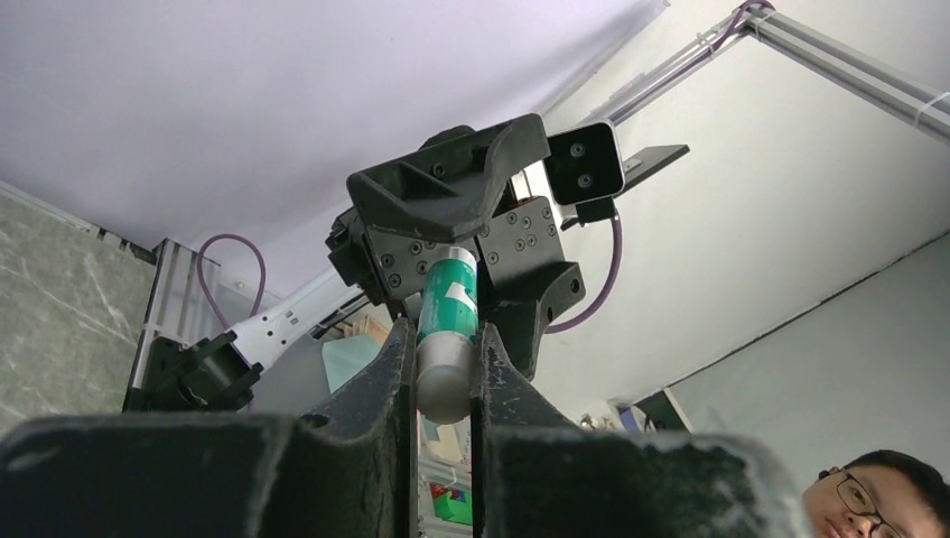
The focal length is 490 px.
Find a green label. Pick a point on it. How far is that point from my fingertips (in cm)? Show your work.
Where the fingertips would meet: pixel (453, 329), depth ~ 14.9 cm
Green label: pixel (449, 299), depth ~ 14.8 cm
Forward = object depth - fingertip depth = 14.8 - 14.9 = -0.1 cm
Right of the fingertips ~ -0.1 cm
Down from the fingertips ~ -0.9 cm
Straight-line distance = sqrt(forward**2 + right**2 + down**2) = sqrt((-0.1)**2 + (-0.1)**2 + (-0.9)**2) = 0.9 cm
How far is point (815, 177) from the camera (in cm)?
137.7
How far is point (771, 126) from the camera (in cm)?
117.1
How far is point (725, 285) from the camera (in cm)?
171.2
